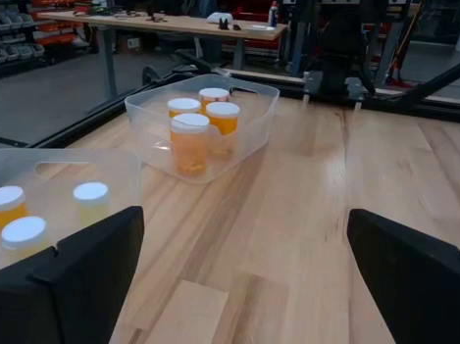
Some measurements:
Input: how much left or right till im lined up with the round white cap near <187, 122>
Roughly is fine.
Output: Left by 54 millimeters.
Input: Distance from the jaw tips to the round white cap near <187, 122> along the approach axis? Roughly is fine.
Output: ~278 millimeters.
